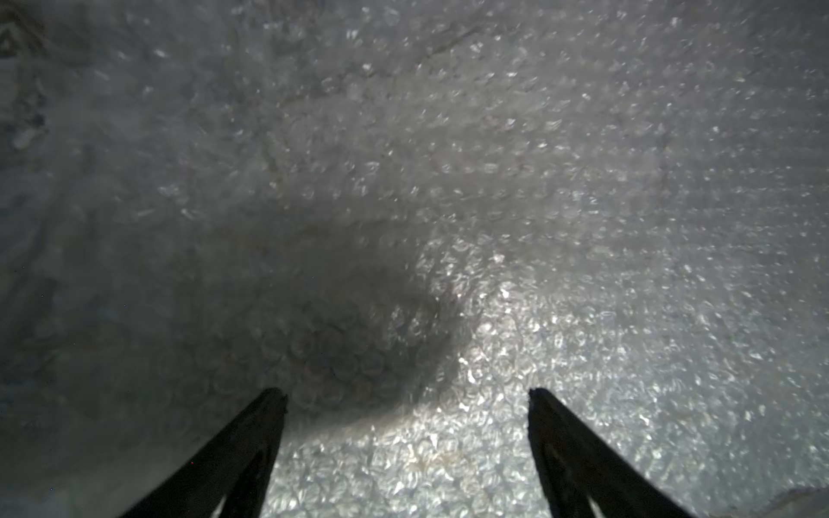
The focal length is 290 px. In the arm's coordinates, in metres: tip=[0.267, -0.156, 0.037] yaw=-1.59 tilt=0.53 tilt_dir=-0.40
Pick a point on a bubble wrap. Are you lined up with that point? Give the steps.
Bubble wrap: pixel (407, 211)
Going straight down, the gripper lands at: (395, 375)
Error right in the picture ≈ 0.006 m
Error up in the picture ≈ 0.065 m
Picture right, in the arm's axes = (cos(yaw), sin(yaw)) = (cos(-1.59), sin(-1.59)) = (-0.019, -1.000)
Picture up, in the arm's axes = (-sin(yaw), cos(yaw)) = (1.000, -0.019)
Move = error right × picture right + error up × picture up = 0.006 × (-0.019, -1.000) + 0.065 × (1.000, -0.019) = (0.065, -0.007) m
New position = tip + move = (0.267, -0.156) + (0.065, -0.007) = (0.332, -0.163) m
Distance to move = √(0.065² + (-0.007)²) = 0.065 m
Lined up (within 0.02 m)? 0.065 ≥ 0.02, so no
